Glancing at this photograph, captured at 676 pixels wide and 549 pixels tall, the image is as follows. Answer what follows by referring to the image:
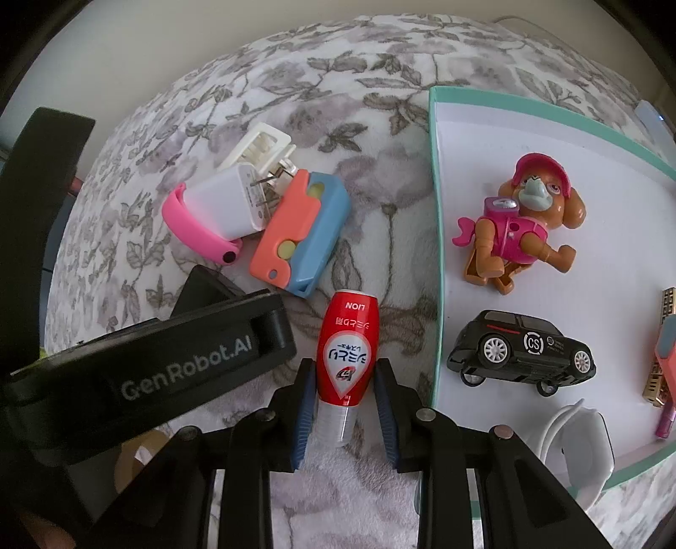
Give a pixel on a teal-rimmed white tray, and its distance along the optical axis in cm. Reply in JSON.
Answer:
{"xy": [456, 271], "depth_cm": 12.1}

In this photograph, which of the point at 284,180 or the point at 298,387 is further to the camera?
the point at 284,180

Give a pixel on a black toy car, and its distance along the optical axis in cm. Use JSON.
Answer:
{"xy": [524, 351], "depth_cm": 8.0}

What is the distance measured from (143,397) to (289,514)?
5.54 inches

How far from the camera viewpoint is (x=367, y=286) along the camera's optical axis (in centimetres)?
13.6

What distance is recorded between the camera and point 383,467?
0.115m

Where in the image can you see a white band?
(579, 439)

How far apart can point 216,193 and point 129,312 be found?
0.566ft

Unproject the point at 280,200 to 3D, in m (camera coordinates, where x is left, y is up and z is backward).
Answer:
(0.035, 0.056, -0.138)

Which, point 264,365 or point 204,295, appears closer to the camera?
point 264,365

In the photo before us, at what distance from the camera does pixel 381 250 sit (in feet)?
0.451

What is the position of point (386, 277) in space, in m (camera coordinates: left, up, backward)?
(-0.023, 0.010, -0.134)

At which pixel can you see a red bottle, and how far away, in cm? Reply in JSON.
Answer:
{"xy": [347, 346], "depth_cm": 11.0}

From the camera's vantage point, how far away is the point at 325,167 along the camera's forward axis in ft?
0.516

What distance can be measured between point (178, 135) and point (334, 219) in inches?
9.99

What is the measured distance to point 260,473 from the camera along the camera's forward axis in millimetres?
53

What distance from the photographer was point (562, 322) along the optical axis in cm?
10.1

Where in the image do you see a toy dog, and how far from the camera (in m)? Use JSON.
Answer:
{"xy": [520, 228], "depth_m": 0.092}

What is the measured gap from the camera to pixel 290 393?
0.091 metres

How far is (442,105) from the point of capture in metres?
0.126

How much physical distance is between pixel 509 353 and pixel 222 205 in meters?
0.152

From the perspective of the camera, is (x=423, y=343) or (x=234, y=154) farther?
(x=234, y=154)
